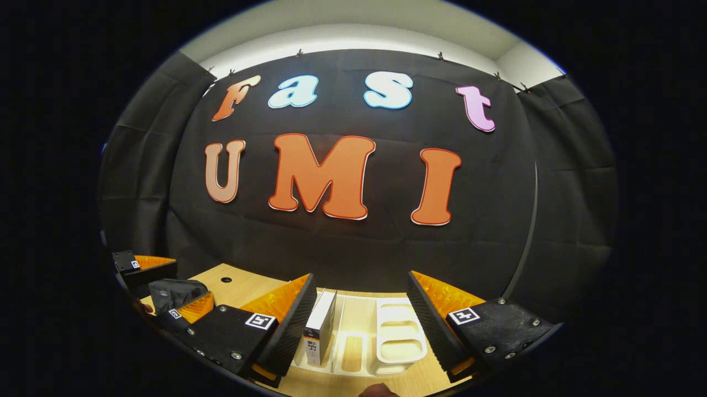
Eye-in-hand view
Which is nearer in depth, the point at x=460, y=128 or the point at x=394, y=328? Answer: the point at x=394, y=328
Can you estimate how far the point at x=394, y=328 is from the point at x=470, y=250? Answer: 48.9 centimeters
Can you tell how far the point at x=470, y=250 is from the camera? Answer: 57.9 centimeters
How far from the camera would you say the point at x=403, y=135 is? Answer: 53.0 centimeters
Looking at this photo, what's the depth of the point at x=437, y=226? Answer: 57.0 centimeters
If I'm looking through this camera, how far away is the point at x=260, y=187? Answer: 60.5 centimeters
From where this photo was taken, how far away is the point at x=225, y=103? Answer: 58.4 centimeters
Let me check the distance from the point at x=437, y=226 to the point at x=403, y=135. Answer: 37.1 centimeters
